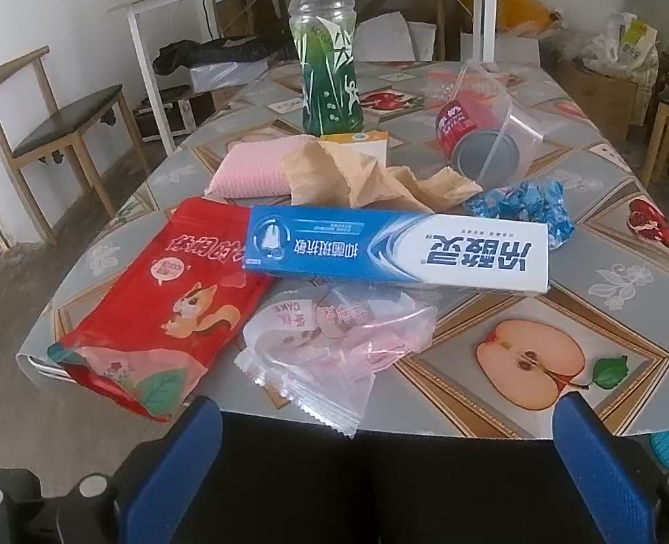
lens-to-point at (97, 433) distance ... 30.2 inches
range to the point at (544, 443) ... 8.3 inches
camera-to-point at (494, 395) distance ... 8.4 inches
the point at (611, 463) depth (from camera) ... 2.6 inches
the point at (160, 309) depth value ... 11.7 inches
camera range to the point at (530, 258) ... 9.4 inches
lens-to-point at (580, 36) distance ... 55.5 inches
